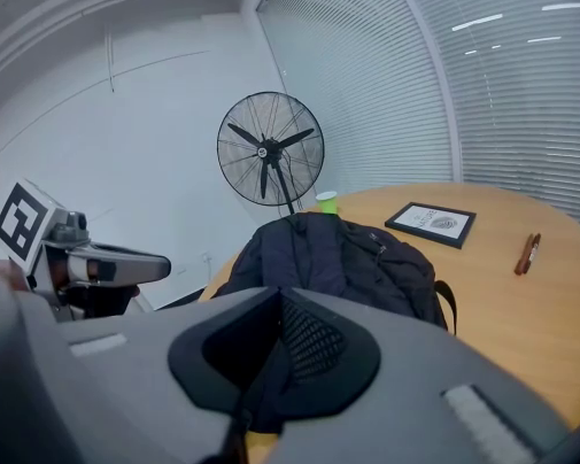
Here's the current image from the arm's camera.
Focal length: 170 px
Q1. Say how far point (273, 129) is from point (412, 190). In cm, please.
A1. 86.8 cm

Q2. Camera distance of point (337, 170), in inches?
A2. 45.3 in

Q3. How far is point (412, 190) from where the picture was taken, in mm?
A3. 581 mm

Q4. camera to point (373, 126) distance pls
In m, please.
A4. 0.759 m

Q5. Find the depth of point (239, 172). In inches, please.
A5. 45.0 in

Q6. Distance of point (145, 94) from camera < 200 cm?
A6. Yes

